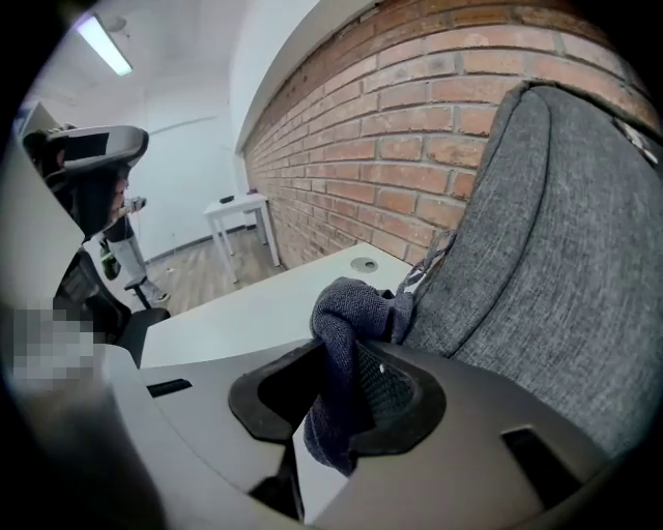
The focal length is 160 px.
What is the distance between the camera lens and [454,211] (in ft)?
0.801

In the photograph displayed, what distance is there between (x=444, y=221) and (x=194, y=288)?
225.7cm

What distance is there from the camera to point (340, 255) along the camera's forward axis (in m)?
0.416

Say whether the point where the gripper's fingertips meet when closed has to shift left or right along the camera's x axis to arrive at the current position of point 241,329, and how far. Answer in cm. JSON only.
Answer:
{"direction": "left", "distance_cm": 15.8}

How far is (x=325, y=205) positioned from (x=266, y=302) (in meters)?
0.445

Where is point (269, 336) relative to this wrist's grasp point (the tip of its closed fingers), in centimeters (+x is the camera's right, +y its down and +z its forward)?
(-10.3, 6.5, 11.9)

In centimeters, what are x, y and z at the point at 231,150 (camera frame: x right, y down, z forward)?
(-181.2, -192.2, 201.1)

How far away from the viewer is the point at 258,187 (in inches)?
64.74

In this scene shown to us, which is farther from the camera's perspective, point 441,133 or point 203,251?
point 203,251

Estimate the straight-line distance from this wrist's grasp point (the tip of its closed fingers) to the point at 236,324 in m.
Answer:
0.225

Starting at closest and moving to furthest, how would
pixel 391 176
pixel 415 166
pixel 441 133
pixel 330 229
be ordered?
pixel 441 133
pixel 415 166
pixel 391 176
pixel 330 229

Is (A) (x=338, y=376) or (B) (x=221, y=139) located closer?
(A) (x=338, y=376)

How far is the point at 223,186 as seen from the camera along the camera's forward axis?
2.228m

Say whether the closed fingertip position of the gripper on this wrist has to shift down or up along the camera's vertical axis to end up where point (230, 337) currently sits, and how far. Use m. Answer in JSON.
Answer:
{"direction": "down", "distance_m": 0.071}

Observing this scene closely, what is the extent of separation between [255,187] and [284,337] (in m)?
2.203

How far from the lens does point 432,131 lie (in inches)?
8.40

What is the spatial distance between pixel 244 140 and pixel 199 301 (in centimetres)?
197.2

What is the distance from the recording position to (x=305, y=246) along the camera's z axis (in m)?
0.931

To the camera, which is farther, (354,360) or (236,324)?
(236,324)

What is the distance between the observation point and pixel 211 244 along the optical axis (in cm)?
233.3

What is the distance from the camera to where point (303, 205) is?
766mm

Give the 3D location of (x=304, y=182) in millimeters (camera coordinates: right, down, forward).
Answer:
(-161, -380, 678)

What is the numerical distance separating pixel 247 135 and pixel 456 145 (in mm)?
2044

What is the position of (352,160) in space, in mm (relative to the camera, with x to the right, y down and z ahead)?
(41, -294, 401)

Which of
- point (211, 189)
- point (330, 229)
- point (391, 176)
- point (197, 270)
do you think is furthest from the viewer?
point (211, 189)

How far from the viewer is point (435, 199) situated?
0.265 meters

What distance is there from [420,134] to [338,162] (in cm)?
27.9
